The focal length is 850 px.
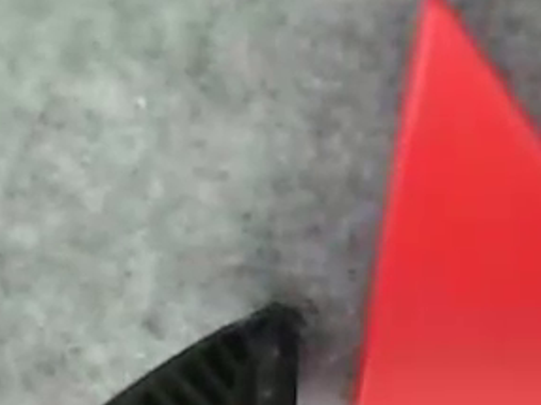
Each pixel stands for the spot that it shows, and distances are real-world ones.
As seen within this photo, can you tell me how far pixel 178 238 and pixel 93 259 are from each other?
0.012m

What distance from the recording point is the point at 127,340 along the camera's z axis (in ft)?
0.401

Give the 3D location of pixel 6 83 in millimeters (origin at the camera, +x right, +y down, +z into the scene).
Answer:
(-32, -15, 107)

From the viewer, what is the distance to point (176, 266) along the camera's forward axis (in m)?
0.116

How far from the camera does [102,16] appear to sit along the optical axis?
0.102 metres

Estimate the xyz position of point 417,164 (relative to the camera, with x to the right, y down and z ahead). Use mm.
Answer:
(17, -4, 99)

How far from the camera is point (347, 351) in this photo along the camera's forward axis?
0.119m

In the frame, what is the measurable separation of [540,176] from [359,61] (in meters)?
0.025

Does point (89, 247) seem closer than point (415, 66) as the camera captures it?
No

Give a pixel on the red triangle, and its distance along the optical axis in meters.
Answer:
(504,323), 0.104 meters

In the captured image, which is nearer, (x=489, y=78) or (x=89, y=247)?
(x=489, y=78)

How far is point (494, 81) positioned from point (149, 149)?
0.043 m

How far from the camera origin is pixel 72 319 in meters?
0.121

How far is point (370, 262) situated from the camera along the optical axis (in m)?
0.113

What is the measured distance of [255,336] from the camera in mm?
109

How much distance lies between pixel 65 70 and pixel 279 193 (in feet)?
0.099

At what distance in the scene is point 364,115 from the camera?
0.341 ft
